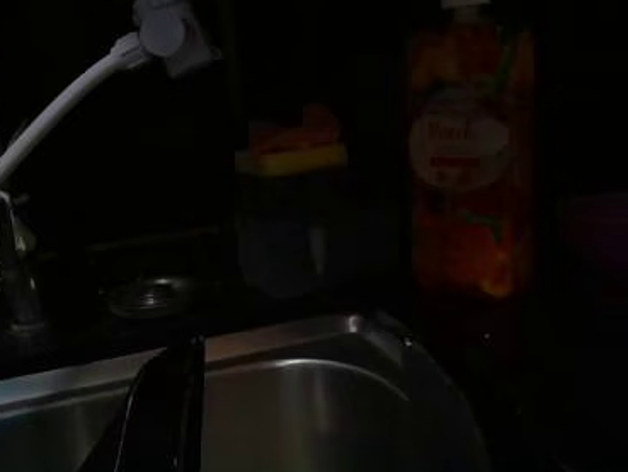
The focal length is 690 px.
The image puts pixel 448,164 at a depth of 49.3 cm.
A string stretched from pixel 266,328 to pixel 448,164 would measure 18.0 cm.
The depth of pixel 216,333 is 51.0 cm.
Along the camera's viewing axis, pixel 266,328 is 51.9 cm out.
